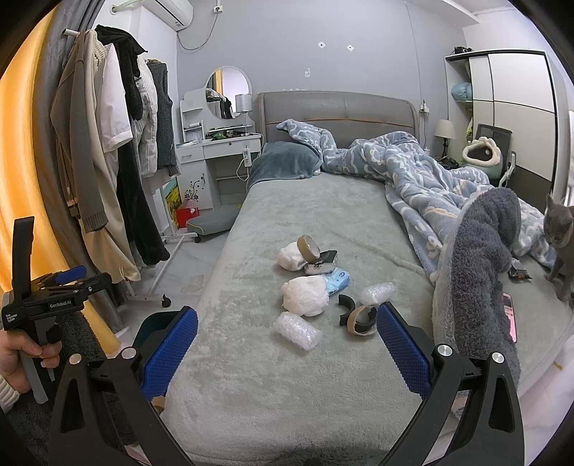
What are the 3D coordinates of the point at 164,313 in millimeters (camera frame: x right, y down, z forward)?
(-353, 209, 543)

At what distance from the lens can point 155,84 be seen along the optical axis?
0.81 meters

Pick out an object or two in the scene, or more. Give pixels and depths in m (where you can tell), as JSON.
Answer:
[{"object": "grey cat", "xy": [559, 232]}, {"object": "brown tape roll", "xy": [308, 247], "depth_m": 0.398}, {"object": "broken black ring", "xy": [349, 304]}, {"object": "large white crumpled ball", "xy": [305, 296], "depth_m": 0.309}, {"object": "rack", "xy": [152, 283], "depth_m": 1.065}, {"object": "light blue packet", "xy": [338, 279], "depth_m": 0.377}]

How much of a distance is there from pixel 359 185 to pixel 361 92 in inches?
56.77

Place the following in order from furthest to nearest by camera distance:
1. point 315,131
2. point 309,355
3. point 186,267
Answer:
point 315,131, point 186,267, point 309,355

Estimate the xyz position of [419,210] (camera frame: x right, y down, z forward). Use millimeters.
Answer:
(376, -86, 536)

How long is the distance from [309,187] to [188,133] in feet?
4.95

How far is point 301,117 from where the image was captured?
166.2cm

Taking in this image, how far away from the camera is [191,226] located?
1.50 metres

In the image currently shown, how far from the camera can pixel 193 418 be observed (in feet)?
0.57

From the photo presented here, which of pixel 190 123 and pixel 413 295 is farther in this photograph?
pixel 190 123

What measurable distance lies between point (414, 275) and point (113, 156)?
37.88 inches

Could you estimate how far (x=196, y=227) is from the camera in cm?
147.5

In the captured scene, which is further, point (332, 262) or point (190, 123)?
point (190, 123)

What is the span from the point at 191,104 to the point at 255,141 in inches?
31.56

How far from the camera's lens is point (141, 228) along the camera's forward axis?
70.1 centimetres

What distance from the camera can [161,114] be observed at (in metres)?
0.91

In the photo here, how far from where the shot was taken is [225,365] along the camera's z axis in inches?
9.72
